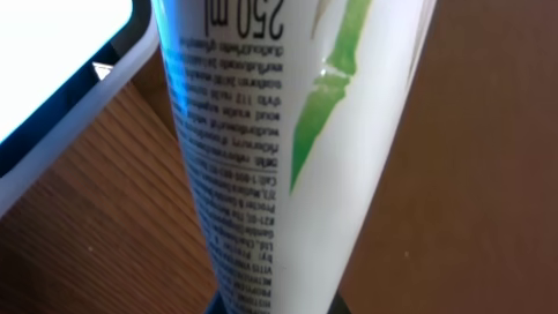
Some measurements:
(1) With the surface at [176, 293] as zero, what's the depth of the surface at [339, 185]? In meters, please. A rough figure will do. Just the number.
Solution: -0.17
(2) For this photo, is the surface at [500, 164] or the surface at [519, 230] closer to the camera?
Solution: surface at [500, 164]
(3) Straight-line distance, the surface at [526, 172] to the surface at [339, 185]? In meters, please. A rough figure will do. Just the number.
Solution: 0.24
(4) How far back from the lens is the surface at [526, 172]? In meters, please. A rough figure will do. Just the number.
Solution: 0.24
